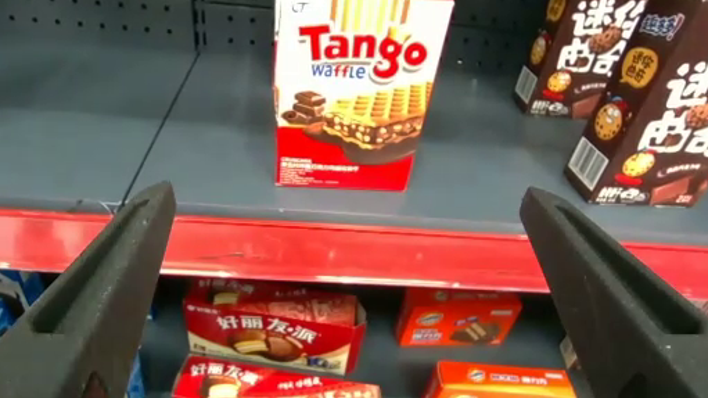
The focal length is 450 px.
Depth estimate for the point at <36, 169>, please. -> About 30.1 cm.
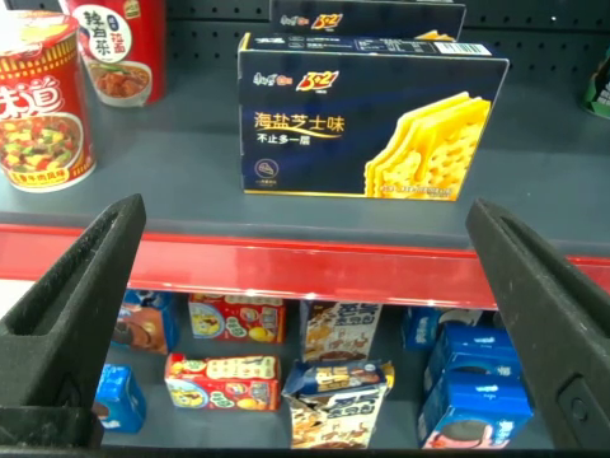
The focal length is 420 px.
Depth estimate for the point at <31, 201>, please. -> About 27.8 cm.
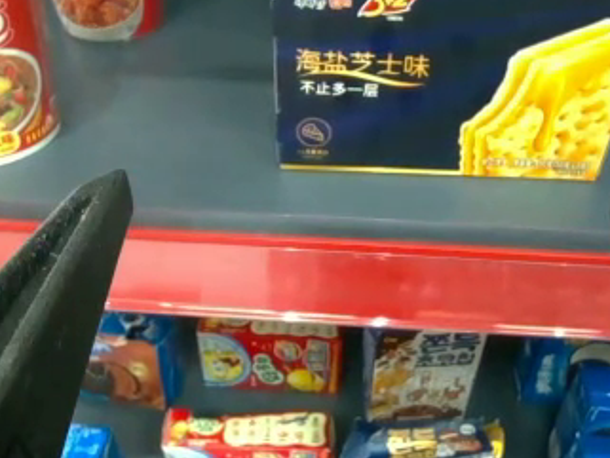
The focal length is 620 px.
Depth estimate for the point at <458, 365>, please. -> About 58.6 cm.
